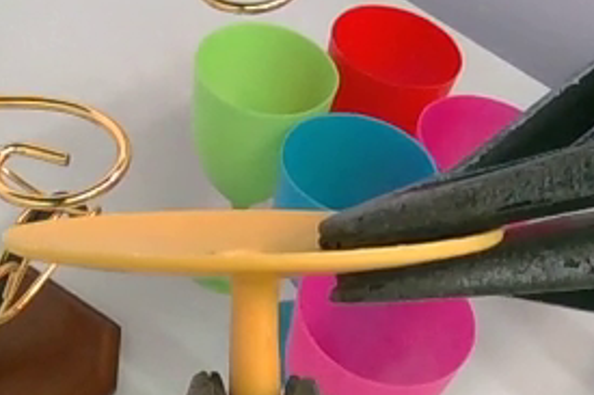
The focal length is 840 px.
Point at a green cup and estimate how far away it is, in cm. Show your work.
Position in the image: (264, 78)
Opposite edges: (204, 168), (294, 31)
Span in the image = √((294 - 204)² + (168 - 31)²) = 164 px
True span ≈ 9.9 cm
Distance = focal length · true span / span in the image = 840 · 9.9 / 164 = 50.7 cm
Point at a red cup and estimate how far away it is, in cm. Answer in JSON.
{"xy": [394, 61], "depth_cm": 54.7}
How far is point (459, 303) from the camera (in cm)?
39.6
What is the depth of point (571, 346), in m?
0.606
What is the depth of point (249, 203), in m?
0.526
